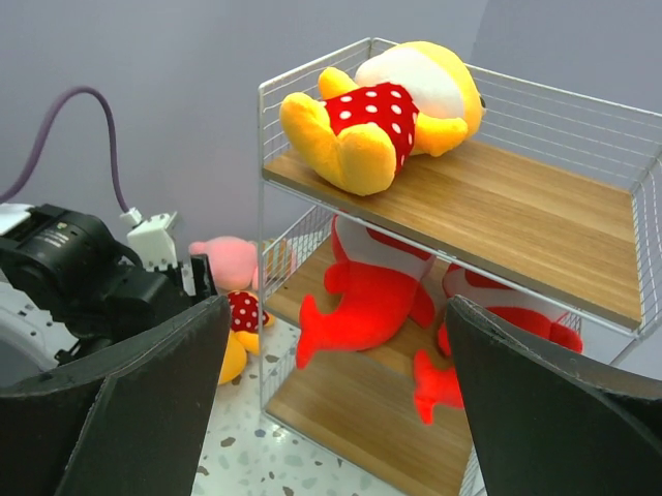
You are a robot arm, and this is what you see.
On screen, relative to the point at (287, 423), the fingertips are higher.
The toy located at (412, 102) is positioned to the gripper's right.
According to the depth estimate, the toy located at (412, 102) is 0.321 m from the camera.
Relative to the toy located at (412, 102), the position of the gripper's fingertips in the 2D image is lower.
